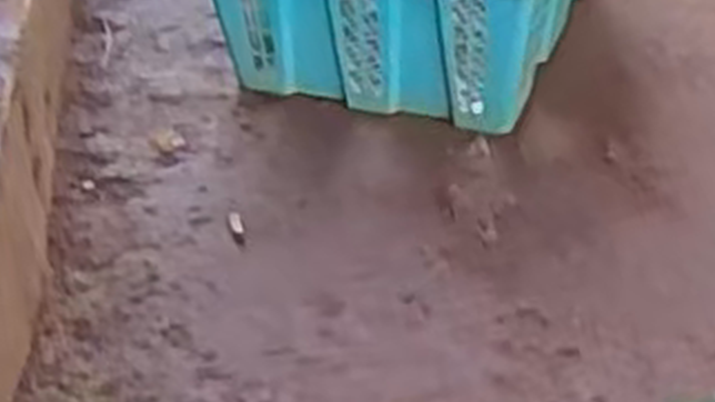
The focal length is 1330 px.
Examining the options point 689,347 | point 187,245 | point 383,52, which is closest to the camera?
point 689,347

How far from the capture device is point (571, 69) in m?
1.514

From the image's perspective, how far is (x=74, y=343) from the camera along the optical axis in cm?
117.7

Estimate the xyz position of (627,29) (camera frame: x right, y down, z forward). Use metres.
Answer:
(0.329, -0.208, 1.596)

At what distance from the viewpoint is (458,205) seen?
1312 mm

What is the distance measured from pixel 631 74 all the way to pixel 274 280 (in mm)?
517

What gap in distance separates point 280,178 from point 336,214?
82mm

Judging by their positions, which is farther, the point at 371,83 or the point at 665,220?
the point at 371,83

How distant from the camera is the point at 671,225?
4.251 feet

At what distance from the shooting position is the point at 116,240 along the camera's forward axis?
130.1cm

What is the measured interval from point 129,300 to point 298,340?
16.8 cm

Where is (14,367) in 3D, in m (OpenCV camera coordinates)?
(-0.277, 0.134, 1.127)

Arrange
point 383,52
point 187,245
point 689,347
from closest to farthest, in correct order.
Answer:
point 689,347 → point 187,245 → point 383,52

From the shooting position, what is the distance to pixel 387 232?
1.281m

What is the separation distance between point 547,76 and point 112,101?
1.593 feet

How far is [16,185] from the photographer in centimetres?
116.0

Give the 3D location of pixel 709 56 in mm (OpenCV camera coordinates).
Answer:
(406, -166, 1503)

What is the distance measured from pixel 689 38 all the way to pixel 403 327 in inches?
23.44

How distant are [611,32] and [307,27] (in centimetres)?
40.5

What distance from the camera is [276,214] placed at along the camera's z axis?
1.328m

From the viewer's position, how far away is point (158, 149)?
1.427 m

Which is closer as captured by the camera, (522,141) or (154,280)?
(154,280)

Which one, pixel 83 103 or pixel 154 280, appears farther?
pixel 83 103
